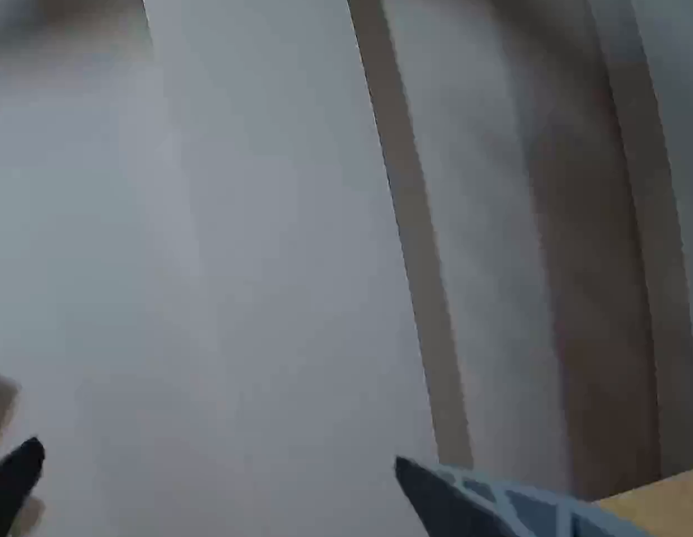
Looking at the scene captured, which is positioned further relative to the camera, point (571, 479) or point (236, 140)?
point (571, 479)

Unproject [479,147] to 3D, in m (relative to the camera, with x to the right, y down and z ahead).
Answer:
(0.387, -0.348, 1.660)

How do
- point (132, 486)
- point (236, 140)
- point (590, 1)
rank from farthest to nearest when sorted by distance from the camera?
1. point (590, 1)
2. point (132, 486)
3. point (236, 140)

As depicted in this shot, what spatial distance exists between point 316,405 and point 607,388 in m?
0.935

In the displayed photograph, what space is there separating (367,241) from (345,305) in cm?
17.2

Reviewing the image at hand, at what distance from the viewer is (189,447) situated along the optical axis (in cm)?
150.7

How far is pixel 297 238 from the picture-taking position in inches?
54.67

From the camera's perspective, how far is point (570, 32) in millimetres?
1709

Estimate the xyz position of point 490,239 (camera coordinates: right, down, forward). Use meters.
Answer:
(0.421, -0.085, 1.670)

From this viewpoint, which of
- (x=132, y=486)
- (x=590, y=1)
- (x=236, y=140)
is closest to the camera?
(x=236, y=140)

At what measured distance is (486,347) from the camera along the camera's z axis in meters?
1.674

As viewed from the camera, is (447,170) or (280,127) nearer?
(280,127)

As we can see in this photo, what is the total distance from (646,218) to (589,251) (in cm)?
19.0

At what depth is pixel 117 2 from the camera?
1443 mm

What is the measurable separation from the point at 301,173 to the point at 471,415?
879mm

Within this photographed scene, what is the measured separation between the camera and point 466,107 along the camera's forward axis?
65.06 inches

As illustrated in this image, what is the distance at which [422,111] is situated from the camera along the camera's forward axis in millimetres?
1629

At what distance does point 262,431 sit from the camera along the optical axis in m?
1.403

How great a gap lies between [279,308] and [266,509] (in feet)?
1.849

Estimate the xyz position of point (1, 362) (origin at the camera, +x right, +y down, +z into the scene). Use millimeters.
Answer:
(-996, 268, 1403)

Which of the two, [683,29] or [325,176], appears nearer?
[325,176]

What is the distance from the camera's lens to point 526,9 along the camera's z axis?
1684mm

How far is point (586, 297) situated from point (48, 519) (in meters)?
1.771
